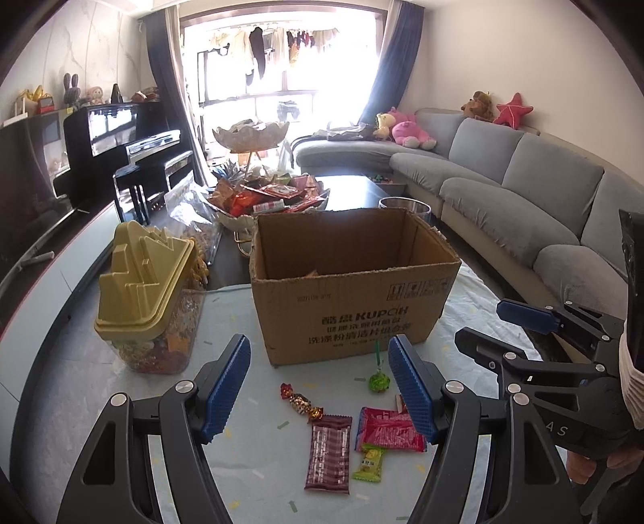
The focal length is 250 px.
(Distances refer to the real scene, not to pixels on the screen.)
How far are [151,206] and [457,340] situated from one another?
2440 millimetres

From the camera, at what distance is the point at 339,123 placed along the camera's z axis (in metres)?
3.159

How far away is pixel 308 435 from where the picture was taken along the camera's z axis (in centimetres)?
23.8

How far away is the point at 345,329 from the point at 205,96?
4402 mm

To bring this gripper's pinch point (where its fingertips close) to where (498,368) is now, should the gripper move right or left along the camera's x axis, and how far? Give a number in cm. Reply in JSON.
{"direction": "right", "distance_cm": 9.8}

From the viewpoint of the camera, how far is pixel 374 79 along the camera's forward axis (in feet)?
6.628

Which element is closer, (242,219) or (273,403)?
(273,403)

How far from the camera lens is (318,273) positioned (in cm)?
40.5

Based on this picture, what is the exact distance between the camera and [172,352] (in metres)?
0.279

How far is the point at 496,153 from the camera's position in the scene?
128.1 centimetres

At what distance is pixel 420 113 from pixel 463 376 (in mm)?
2842

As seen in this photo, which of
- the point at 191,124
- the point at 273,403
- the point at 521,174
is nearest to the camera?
the point at 273,403

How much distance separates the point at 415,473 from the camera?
0.191 meters

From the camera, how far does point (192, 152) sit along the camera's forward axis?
2.022 meters

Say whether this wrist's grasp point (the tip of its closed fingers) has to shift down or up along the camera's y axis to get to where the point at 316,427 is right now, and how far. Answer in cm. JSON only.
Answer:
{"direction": "down", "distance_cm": 13.7}

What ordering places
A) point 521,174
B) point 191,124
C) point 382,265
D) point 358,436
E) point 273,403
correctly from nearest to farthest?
point 358,436 → point 273,403 → point 382,265 → point 521,174 → point 191,124

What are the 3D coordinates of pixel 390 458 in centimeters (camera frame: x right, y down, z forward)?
(7.8, 20.3, 21.0)

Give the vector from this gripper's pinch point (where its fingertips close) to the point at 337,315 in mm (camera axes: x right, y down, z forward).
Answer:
(19, 10, 132)

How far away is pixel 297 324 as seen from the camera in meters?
0.262

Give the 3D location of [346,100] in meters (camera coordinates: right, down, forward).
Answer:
(0.431, -2.718, 3.176)

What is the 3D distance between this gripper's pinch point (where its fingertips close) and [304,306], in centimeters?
11.7

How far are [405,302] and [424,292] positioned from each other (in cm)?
2.6

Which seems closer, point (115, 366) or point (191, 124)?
point (115, 366)

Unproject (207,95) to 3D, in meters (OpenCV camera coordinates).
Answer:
(-1.812, -2.903, 2.955)

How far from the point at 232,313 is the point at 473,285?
0.465 m

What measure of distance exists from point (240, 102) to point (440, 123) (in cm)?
312.0

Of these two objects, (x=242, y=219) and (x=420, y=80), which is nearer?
(x=242, y=219)
